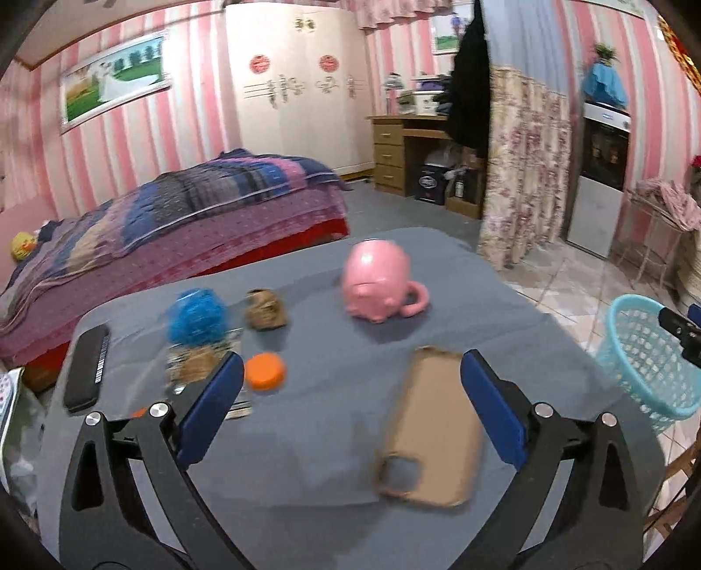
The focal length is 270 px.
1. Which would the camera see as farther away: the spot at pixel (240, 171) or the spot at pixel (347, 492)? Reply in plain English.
The spot at pixel (240, 171) is the more distant one.
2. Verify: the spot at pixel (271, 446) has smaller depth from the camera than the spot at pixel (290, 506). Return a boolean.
False
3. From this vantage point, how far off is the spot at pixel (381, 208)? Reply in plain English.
Somewhere near 211.0 cm.
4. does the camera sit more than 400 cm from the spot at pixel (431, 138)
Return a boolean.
False
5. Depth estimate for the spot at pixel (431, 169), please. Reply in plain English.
The spot at pixel (431, 169) sits about 203.9 cm away.
